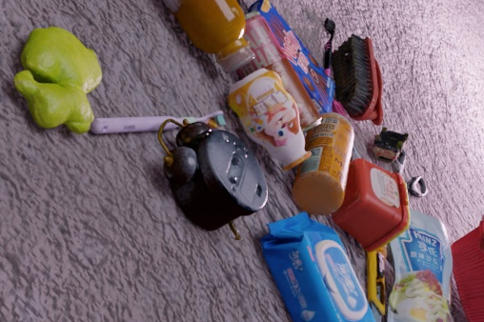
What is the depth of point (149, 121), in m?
0.79
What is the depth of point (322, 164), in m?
0.98
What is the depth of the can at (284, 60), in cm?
99.7
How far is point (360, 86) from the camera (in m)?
1.22
